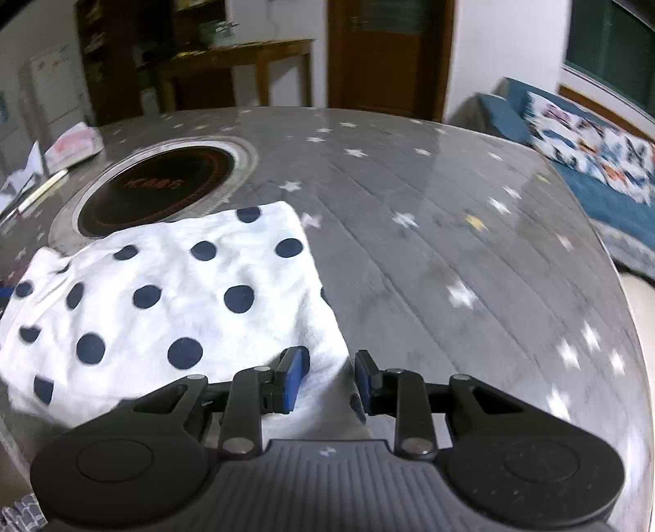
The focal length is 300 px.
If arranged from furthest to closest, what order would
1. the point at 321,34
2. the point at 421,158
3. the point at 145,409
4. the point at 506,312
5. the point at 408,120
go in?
the point at 321,34, the point at 408,120, the point at 421,158, the point at 506,312, the point at 145,409

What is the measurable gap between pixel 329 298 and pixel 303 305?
5.0cm

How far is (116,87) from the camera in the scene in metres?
2.33

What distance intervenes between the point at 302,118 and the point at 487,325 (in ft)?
1.52

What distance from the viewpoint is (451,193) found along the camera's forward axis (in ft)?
1.00

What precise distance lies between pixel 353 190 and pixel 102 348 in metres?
0.26

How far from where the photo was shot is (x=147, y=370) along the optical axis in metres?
0.12

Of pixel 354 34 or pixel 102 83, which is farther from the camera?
pixel 102 83

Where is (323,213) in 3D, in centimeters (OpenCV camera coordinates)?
(-0.3, -6.0, 27.4)

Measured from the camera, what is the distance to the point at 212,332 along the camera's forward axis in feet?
0.46

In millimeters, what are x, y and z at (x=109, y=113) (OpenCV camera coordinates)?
(-2631, -2006, 2556)

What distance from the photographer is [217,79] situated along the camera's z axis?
2085 mm

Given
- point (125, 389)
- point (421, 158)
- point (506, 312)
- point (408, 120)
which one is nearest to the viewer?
point (125, 389)

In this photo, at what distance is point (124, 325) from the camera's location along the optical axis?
135mm

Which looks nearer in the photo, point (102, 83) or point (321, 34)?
point (321, 34)

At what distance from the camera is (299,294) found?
162 millimetres

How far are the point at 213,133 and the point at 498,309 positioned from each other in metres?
0.50

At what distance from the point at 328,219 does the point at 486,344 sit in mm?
168

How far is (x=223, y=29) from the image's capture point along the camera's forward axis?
1.44 metres

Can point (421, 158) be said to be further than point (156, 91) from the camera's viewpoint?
No

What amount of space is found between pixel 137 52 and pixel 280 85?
7.643ft

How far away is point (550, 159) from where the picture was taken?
4.085 ft

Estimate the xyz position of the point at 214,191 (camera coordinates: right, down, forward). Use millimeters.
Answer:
(-126, -99, 316)
